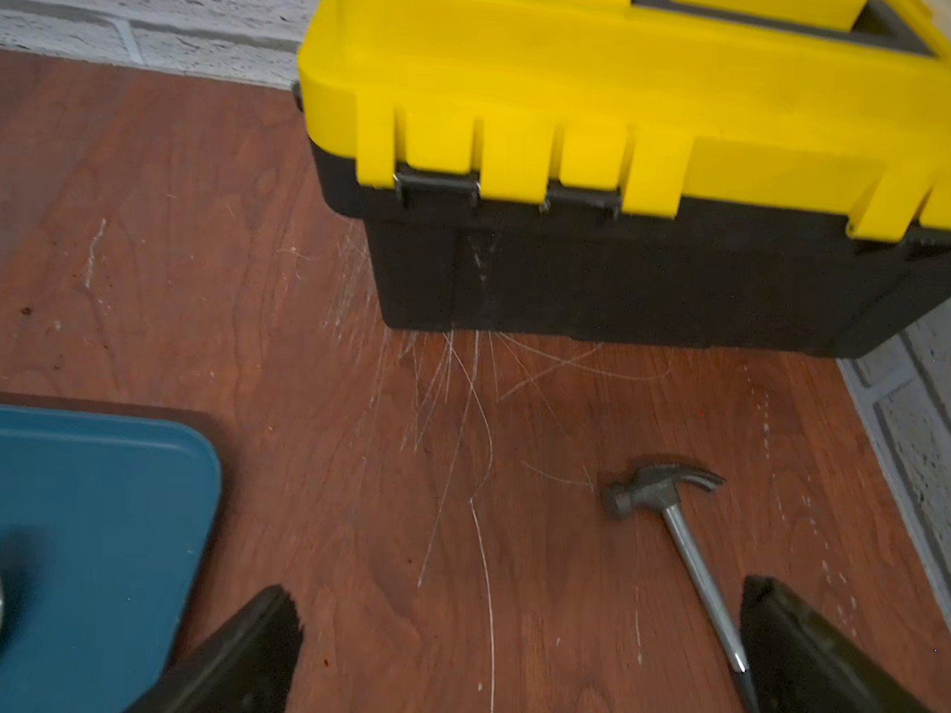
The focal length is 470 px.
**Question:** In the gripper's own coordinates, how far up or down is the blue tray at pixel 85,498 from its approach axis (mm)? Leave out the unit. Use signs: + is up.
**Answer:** -64

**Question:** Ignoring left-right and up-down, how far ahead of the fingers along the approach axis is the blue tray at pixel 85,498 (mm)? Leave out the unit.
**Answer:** 96

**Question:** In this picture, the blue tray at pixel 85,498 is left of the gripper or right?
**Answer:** left

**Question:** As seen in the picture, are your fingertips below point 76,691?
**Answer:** no

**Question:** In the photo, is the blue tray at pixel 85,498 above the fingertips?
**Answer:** yes

